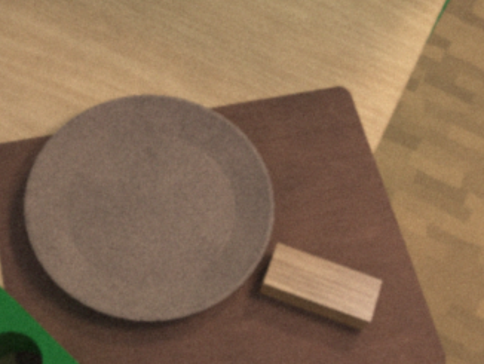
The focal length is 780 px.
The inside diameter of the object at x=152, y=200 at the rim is 218 mm.
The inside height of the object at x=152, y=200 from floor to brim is 15 mm.
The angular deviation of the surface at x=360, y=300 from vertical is 90 degrees.
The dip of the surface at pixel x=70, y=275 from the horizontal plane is 27 degrees.
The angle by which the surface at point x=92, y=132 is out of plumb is 65 degrees.
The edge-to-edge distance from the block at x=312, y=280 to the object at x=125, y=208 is 8 mm.
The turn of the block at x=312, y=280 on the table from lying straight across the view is 19 degrees.
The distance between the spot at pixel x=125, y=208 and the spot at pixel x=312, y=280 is 184 mm.
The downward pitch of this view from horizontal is 63 degrees.
